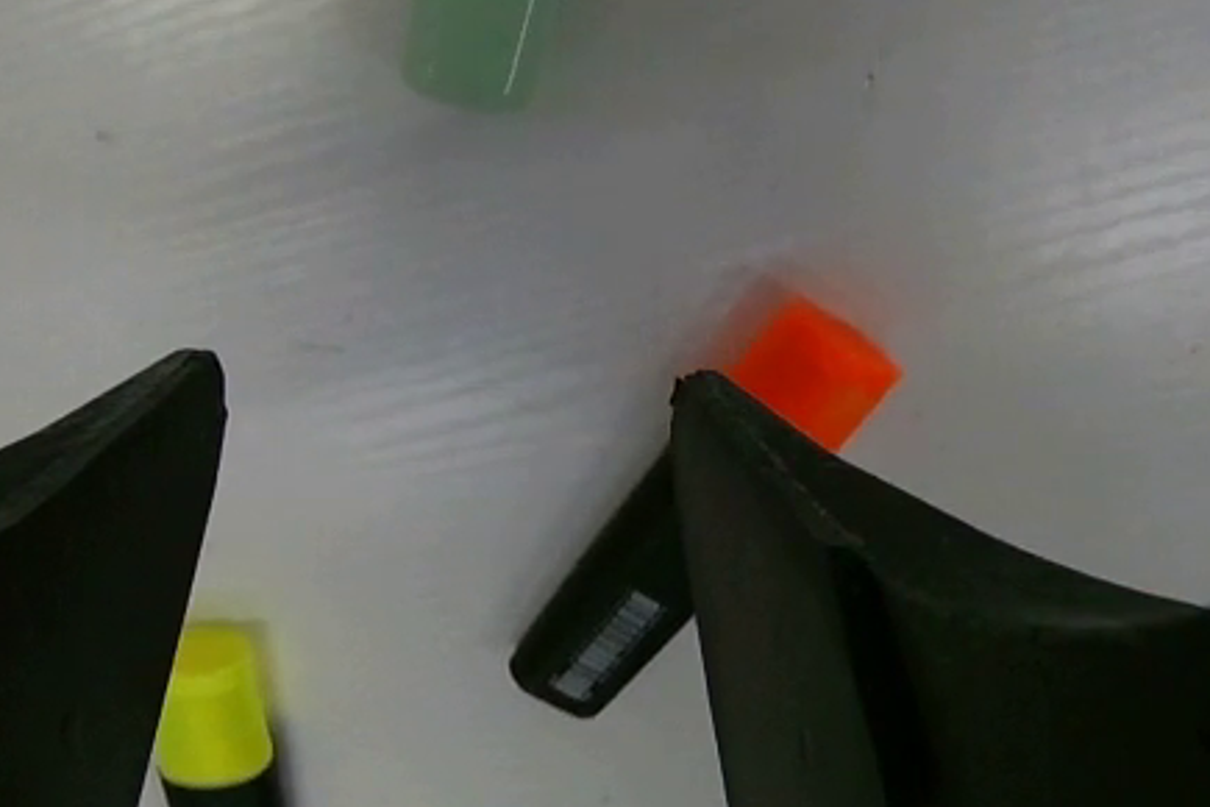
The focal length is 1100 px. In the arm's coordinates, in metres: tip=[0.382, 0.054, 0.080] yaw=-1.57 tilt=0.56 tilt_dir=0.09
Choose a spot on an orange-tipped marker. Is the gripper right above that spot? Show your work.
Orange-tipped marker: at (816, 365)
Going straight down, the gripper lands at: (474, 241)
Offset right in the picture ≈ 0.065 m
Offset up in the picture ≈ -0.018 m
Picture right, in the arm's axes = (cos(yaw), sin(yaw)) = (cos(-1.57), sin(-1.57)) = (0.001, -1.000)
Picture up, in the arm's axes = (-sin(yaw), cos(yaw)) = (1.000, 0.001)
Move = offset right · picture right + offset up · picture up = 0.065 · (0.001, -1.000) + (-0.018) · (1.000, 0.001) = (-0.018, -0.065) m
Target = tip + move = (0.382, 0.054) + (-0.018, -0.065) = (0.364, -0.011) m
Length of the move = √((-0.018)² + (-0.065)²) = 0.067 m
Lined up (within 0.02 m)? 0.067 ≥ 0.02, so no
